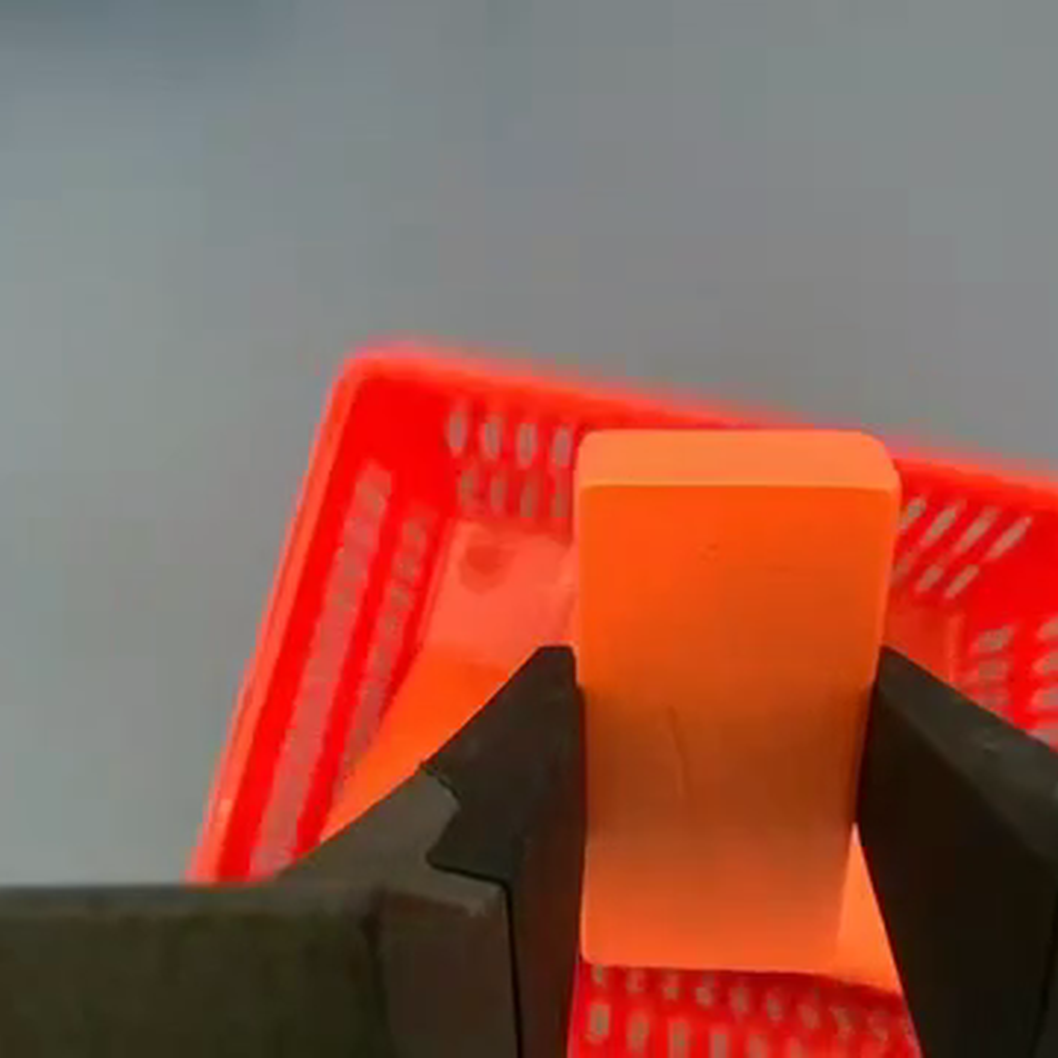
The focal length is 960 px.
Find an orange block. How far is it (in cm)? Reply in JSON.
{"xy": [733, 518], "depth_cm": 8.6}
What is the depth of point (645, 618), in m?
0.090
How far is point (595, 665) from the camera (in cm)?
9.2
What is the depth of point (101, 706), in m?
0.224
